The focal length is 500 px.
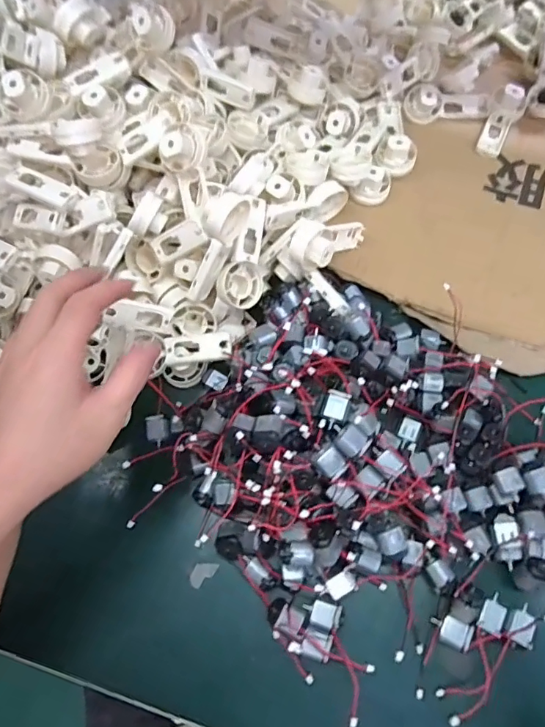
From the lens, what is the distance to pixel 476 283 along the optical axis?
463 millimetres

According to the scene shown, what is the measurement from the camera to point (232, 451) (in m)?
0.354

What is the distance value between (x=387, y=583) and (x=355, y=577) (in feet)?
0.085

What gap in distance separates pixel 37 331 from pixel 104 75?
0.900 ft

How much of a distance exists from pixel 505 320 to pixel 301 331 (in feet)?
0.626

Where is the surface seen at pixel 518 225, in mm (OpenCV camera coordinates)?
(242, -137, 482)

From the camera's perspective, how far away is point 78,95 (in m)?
0.419

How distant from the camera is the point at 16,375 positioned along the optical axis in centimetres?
27.2

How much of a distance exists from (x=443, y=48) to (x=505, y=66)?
7.6cm

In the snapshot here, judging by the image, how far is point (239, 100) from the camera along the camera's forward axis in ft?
1.549

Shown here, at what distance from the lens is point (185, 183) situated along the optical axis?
0.420 m

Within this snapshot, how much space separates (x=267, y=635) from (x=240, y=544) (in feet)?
0.214

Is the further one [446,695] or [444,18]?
[444,18]

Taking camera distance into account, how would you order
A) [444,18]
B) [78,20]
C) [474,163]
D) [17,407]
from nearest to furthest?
1. [17,407]
2. [78,20]
3. [474,163]
4. [444,18]

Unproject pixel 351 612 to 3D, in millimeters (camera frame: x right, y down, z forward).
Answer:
(57, 180, 365)

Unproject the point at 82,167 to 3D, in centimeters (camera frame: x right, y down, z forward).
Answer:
(-16.3, -16.9, 42.1)

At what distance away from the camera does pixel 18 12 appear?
0.446 metres

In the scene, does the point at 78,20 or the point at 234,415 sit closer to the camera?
the point at 234,415

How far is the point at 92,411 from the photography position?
0.933 ft

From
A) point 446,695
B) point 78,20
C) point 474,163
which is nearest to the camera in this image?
point 446,695

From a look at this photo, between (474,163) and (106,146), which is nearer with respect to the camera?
(106,146)

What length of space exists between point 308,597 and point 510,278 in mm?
334

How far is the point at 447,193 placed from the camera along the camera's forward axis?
1.628 feet
